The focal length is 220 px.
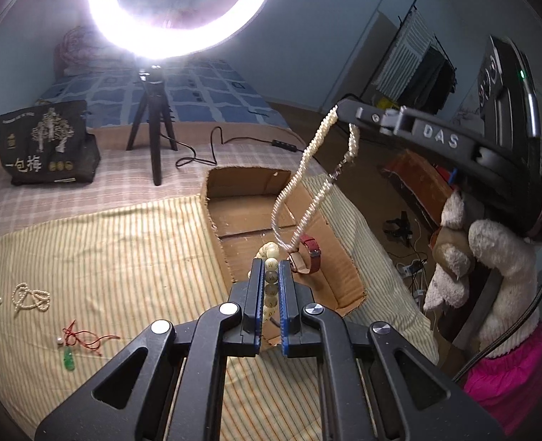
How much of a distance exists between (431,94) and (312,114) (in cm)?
126.8

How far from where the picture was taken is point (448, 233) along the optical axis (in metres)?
0.102

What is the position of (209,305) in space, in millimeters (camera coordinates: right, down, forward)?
(-75, 105, 250)

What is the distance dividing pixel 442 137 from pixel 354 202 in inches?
46.09

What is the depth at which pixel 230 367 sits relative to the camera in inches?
8.33

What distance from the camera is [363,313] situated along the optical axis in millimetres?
319

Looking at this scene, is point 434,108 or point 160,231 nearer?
point 160,231

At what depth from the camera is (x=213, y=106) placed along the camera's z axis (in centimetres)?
62.8

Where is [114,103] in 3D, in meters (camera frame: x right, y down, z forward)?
(-0.469, -0.344, 0.462)

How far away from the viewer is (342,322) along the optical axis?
0.229 ft

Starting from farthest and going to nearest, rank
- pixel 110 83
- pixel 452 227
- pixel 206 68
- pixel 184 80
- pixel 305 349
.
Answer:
pixel 206 68 → pixel 184 80 → pixel 110 83 → pixel 452 227 → pixel 305 349

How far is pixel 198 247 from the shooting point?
295mm

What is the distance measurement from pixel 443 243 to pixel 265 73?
71.49 inches

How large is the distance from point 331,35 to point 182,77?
1.413 m

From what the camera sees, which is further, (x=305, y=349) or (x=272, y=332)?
(x=272, y=332)

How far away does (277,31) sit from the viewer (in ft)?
3.867

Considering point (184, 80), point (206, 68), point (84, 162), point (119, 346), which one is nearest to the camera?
point (119, 346)

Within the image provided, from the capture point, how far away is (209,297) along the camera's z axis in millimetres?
257

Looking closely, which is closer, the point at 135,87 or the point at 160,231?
the point at 160,231

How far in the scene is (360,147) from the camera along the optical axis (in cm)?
176.2

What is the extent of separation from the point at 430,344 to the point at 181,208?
555 mm

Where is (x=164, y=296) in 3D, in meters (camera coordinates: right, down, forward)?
(-0.130, 0.095, 0.236)

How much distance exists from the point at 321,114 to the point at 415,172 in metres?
1.116
